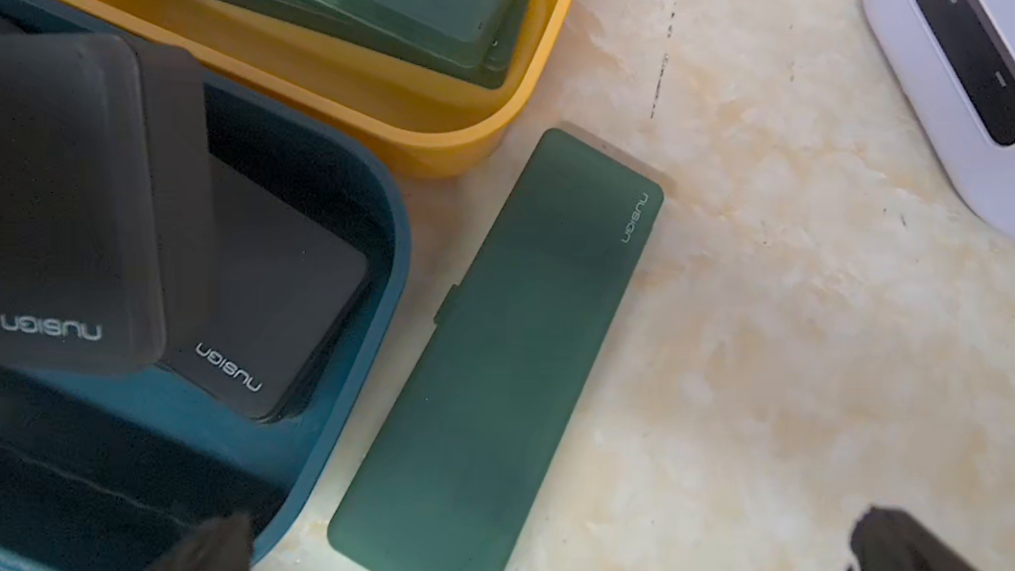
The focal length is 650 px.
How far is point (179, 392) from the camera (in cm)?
27.7
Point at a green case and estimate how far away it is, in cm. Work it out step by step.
Location: (496, 372)
Opposite edges: (430, 335), (574, 408)
Size in pixels = √((574 − 430)² + (408 − 335)²) = 161 px
Actual size ≈ 7.0 cm
Distance = focal length × actual size / size in pixels = 650 × 7.0 / 161 = 28.3 cm
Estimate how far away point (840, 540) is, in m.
0.304
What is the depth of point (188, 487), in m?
0.266
